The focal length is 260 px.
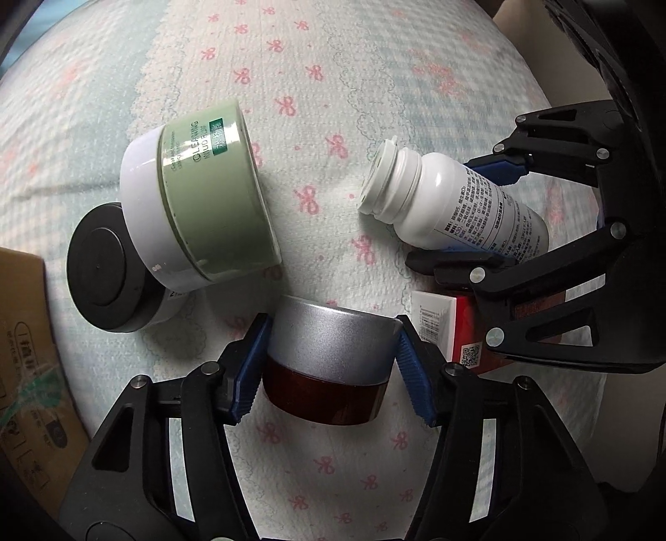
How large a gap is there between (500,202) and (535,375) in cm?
16.0

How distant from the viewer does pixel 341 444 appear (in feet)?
0.378

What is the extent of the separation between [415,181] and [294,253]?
63 mm

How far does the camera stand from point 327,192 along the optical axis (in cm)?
12.7

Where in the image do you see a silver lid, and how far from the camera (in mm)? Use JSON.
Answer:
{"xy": [329, 358], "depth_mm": 71}

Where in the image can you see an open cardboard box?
(29, 374)

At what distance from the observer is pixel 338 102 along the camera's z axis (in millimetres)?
136

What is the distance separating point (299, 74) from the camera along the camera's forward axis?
5.25 inches

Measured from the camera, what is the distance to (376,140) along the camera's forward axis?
13.7cm

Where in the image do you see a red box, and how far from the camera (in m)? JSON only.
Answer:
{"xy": [458, 336], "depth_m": 0.095}

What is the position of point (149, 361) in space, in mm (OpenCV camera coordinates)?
(-98, 56, 101)

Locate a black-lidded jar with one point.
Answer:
[108,266]

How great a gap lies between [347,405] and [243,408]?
3.1cm

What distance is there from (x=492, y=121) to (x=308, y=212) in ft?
0.578

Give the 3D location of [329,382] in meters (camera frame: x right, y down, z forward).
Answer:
(-0.001, 0.037, 0.069)

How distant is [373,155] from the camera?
5.35 inches

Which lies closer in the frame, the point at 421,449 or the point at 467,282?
the point at 467,282

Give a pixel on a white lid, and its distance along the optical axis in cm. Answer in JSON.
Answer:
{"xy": [154, 215], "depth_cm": 5.8}

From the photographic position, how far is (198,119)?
0.061m

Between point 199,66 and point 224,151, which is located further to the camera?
point 199,66

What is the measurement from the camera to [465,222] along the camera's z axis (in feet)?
0.315

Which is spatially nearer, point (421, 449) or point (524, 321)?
point (524, 321)
